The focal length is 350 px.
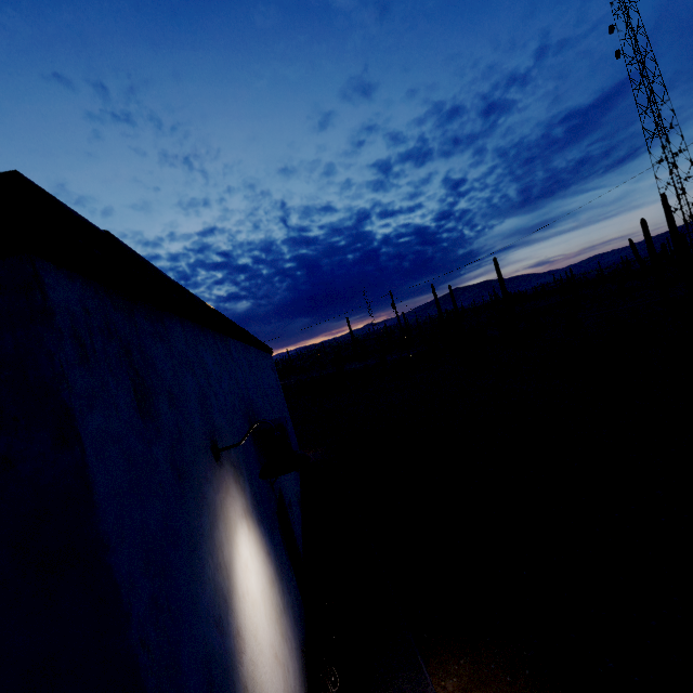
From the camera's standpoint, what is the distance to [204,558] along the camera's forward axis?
2062 mm

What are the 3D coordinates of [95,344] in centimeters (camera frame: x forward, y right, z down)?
(158, -114, -1)

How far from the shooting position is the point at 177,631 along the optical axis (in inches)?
61.1

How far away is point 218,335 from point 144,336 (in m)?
2.34

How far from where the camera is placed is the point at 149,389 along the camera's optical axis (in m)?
2.00

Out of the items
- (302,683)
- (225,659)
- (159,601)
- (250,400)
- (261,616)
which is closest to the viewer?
(159,601)

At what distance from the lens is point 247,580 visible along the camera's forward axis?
2738 millimetres

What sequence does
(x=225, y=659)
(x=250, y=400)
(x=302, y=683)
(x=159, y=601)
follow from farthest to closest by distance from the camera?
(x=250, y=400) > (x=302, y=683) > (x=225, y=659) > (x=159, y=601)

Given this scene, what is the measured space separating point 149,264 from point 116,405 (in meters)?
1.15

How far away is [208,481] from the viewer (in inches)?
99.2

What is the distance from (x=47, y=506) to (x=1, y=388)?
1.52 feet

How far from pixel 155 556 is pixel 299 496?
773 cm

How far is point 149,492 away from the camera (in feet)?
5.49

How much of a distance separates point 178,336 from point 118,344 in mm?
1035

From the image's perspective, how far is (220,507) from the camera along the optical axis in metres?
2.61

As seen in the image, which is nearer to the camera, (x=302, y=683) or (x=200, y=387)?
(x=200, y=387)

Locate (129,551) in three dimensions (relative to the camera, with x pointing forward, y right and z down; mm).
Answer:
(1384, -867, 819)

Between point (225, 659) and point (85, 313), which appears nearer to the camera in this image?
point (85, 313)

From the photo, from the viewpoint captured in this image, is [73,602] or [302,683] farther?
[302,683]

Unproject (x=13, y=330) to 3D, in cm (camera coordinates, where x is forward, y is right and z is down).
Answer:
(128, -123, -6)

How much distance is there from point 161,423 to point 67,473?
741mm

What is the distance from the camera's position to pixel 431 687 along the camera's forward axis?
4102mm

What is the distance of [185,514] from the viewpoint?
6.52 feet
